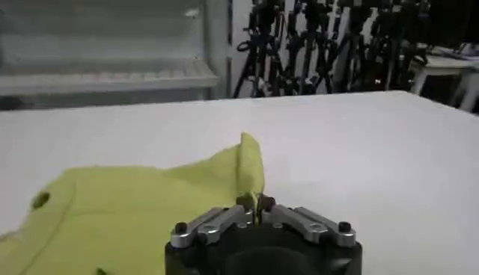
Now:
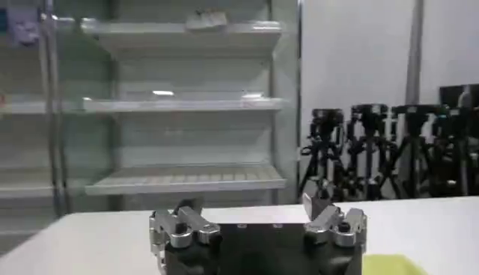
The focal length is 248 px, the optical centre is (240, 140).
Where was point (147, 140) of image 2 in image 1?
[37, 25]
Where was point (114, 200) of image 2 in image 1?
[10, 106]
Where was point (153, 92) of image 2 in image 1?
out of view
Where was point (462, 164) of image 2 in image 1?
[390, 64]
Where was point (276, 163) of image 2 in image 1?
[209, 59]
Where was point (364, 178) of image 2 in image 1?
[301, 78]
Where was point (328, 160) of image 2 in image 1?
[266, 56]
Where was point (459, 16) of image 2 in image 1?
out of view
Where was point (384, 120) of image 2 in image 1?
[328, 14]
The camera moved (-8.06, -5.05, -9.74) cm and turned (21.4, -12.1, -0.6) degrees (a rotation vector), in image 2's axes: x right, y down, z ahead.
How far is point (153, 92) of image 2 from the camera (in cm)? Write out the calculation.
Same point in image 1: out of view, so can't triangulate
Depth by eye ≈ 145.1 cm
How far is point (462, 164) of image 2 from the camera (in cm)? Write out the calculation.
Same point in image 1: (390, 64)
Lens distortion: small
Without the rotation = (390, 64) rotated by (-21.4, 12.1, 0.6) degrees = (464, 157)
Shift in y = 157 - 164 = -7 px, too small to triangulate
Depth by eye ≈ 134.6 cm
